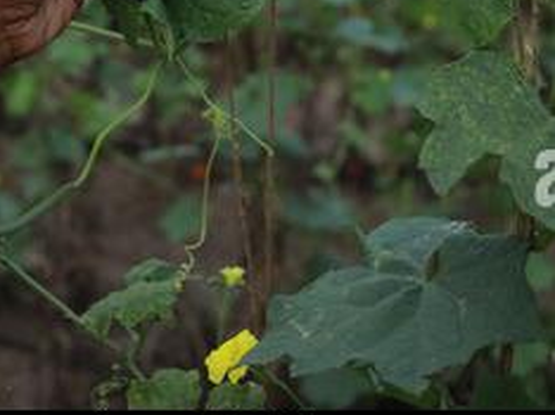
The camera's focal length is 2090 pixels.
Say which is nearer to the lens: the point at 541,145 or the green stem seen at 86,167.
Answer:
The point at 541,145 and the green stem seen at 86,167 differ in depth, and the closer of them is the point at 541,145.
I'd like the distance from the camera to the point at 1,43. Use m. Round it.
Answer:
Relative to the camera, the point at 1,43 sits at a depth of 1.34m.
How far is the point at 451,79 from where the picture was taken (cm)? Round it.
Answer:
The camera sees the point at 451,79 at a depth of 126cm.
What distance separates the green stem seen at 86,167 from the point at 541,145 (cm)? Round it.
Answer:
The distance from the green stem seen at 86,167 to the point at 541,145 is 35cm.
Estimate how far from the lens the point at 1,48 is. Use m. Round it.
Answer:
The z-distance from the camera to the point at 1,48 is 1.34m.
